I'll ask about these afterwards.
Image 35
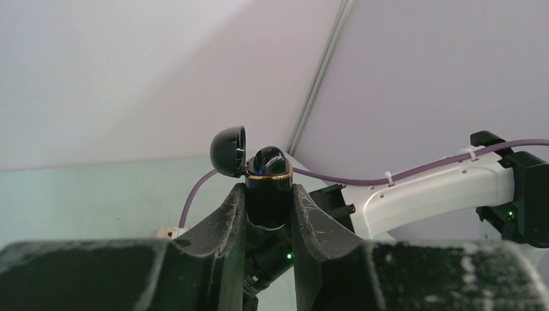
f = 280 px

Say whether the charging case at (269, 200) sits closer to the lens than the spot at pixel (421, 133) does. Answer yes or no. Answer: yes
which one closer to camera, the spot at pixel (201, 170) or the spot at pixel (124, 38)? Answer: the spot at pixel (124, 38)
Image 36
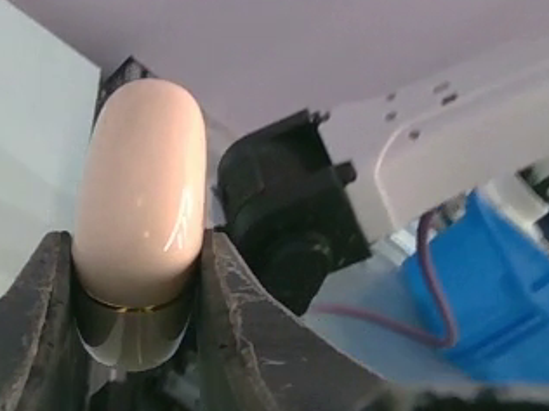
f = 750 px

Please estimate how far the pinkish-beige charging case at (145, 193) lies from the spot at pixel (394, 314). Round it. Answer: 68 cm
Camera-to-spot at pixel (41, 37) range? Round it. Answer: 59 cm
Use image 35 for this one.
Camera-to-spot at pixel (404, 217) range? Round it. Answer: 32 cm
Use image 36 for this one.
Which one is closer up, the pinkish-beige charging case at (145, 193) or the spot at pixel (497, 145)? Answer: the pinkish-beige charging case at (145, 193)
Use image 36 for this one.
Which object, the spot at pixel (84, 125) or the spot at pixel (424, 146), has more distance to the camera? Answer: the spot at pixel (84, 125)
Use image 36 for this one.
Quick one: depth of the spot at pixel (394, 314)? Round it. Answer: 77 cm
